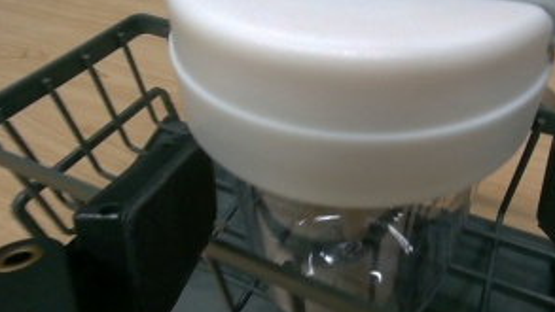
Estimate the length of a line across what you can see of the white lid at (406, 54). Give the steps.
Physical span ≈ 6.3 cm
Edge pixels: (175, 67), (549, 47)
Span in pixels = sqrt((549 - 175)^2 + (67 - 47)^2) = 375 px
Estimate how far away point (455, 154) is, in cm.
6.8
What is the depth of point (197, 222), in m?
0.084
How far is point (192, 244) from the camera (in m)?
0.082
